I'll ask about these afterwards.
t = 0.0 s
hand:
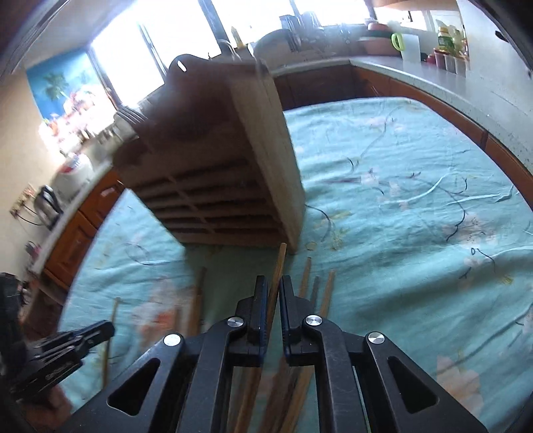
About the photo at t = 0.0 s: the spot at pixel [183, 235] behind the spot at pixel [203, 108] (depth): 11 centimetres
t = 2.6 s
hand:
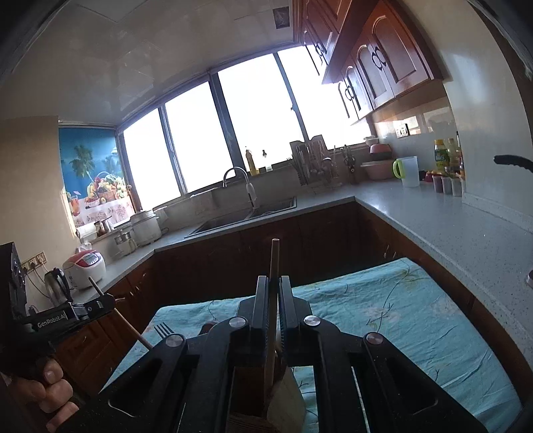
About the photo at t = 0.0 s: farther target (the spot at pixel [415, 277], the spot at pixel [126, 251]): the spot at pixel [126, 251]
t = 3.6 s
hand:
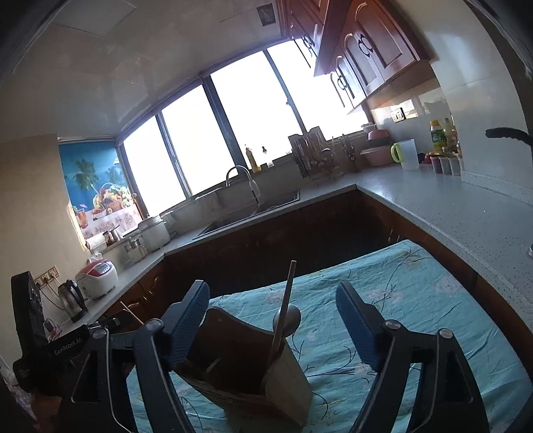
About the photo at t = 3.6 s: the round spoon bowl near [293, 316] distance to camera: 19 centimetres
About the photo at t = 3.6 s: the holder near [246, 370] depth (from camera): 19 centimetres
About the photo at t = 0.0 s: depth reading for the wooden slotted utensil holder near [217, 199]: 14 centimetres
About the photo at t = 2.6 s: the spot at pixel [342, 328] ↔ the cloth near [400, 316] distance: 12 centimetres
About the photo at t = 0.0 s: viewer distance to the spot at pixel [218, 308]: 16 centimetres
